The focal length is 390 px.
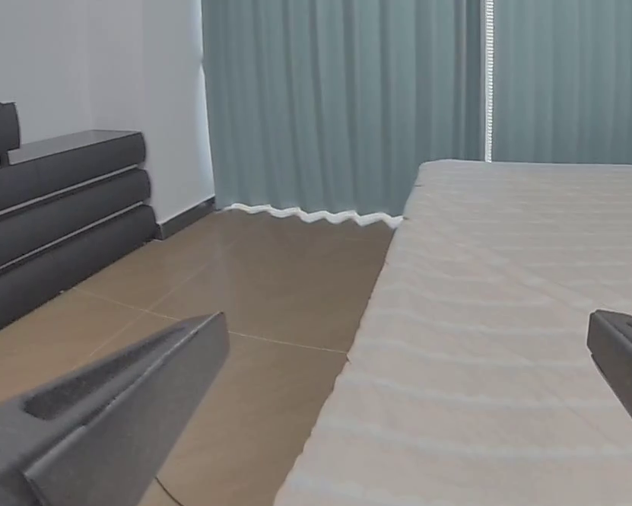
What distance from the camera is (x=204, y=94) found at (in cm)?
211.1

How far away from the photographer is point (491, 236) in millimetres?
867

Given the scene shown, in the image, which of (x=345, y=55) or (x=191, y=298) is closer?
(x=191, y=298)

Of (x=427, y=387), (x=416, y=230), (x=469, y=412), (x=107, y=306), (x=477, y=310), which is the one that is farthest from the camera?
(x=107, y=306)

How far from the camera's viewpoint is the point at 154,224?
1957mm

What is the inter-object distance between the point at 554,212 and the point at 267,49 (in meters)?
1.627

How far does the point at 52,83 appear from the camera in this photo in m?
1.644

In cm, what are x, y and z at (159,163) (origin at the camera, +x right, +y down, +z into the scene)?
(-78.8, -40.2, 192.5)

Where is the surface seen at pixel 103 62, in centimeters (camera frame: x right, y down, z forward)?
(-109.0, -84.7, 172.7)

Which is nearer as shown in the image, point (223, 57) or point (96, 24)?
point (96, 24)

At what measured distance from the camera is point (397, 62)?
1711 millimetres

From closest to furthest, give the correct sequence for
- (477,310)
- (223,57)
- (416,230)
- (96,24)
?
1. (477,310)
2. (416,230)
3. (96,24)
4. (223,57)

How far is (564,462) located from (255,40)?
2.105 m

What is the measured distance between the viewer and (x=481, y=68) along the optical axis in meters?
1.566

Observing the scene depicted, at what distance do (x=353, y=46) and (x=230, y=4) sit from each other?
0.736 m

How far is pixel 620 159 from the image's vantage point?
1.527 metres

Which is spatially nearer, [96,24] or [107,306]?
[107,306]

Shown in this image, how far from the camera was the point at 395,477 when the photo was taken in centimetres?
39.4

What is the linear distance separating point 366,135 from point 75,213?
1375 millimetres

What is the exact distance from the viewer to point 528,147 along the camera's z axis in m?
1.660

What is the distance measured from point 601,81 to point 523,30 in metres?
0.457

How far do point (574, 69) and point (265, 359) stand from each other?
5.734ft

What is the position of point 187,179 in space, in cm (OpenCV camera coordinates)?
(-70.1, -36.9, 212.8)
